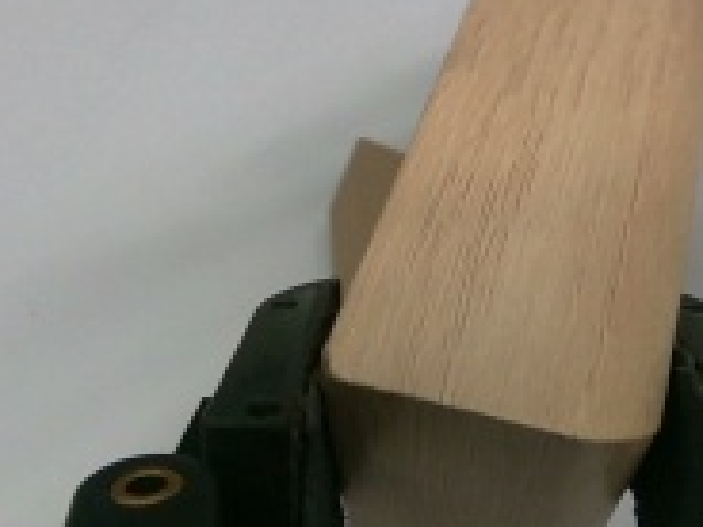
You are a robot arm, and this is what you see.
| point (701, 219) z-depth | 227 mm |
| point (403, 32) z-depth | 283 mm |
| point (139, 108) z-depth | 269 mm |
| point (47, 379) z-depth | 212 mm |
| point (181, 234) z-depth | 237 mm |
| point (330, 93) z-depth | 267 mm |
